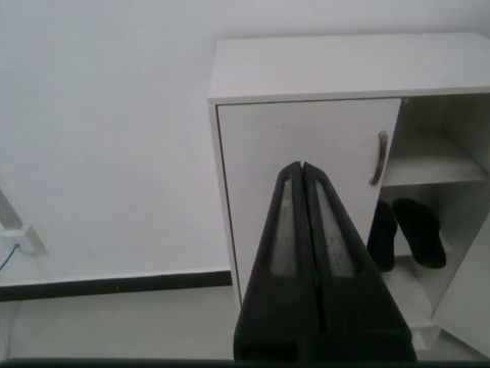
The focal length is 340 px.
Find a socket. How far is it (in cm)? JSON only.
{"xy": [22, 236], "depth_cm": 89.2}
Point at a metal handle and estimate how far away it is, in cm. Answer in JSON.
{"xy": [383, 137], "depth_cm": 48.3}
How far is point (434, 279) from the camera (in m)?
0.867
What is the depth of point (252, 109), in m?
0.432
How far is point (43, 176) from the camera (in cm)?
80.9
